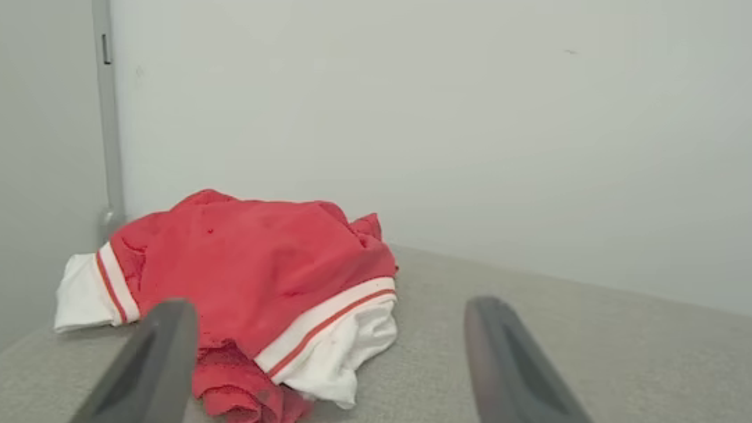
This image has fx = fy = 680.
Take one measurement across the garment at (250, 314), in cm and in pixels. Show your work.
True span ≈ 21.4 cm
Edge pixels: (57, 296), (394, 329)
Span in pixels = √((394 - 57)² + (329 - 296)²) = 339 px
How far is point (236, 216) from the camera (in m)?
0.45
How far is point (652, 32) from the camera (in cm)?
64.4
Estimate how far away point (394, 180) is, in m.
0.79
